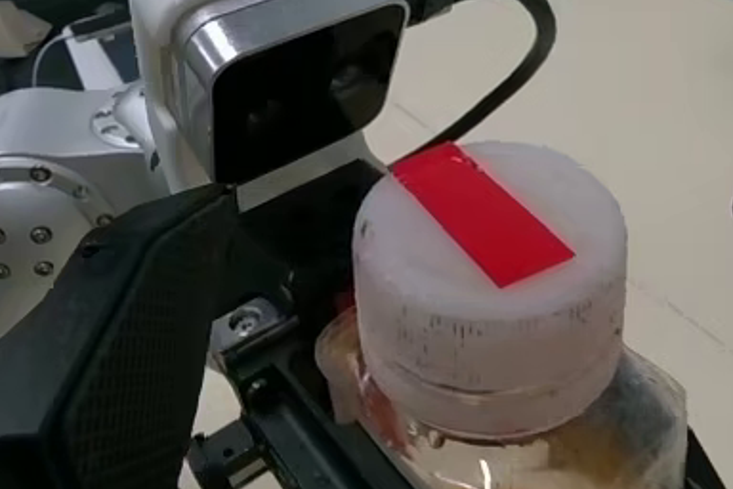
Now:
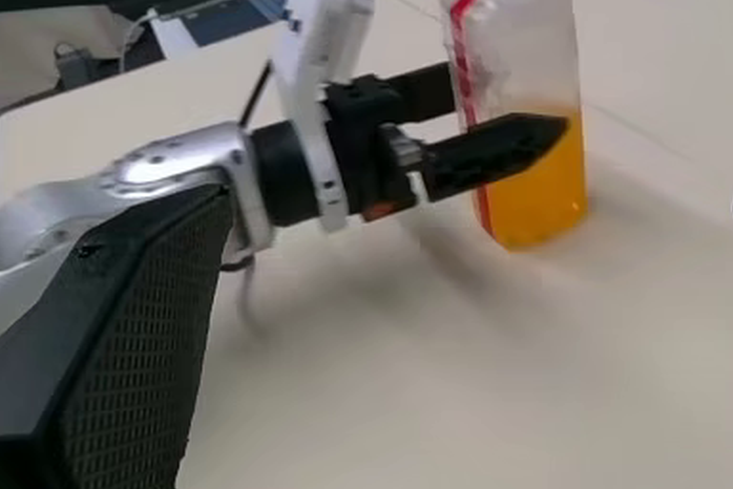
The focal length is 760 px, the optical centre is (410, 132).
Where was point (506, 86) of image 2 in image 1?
hidden
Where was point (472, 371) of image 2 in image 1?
hidden
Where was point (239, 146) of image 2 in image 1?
hidden
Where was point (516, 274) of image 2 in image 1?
hidden
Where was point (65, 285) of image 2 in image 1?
on the gripper
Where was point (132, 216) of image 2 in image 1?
on the gripper
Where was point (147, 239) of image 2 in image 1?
on the gripper
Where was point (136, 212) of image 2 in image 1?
on the gripper
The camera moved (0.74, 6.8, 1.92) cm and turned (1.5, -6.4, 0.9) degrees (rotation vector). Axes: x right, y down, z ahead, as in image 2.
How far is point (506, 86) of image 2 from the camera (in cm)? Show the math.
Match in image 1: hidden, so can't triangulate
Depth ~ 35.2 cm
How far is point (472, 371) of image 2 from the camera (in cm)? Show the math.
Match in image 1: hidden, so can't triangulate
Depth ~ 32.4 cm
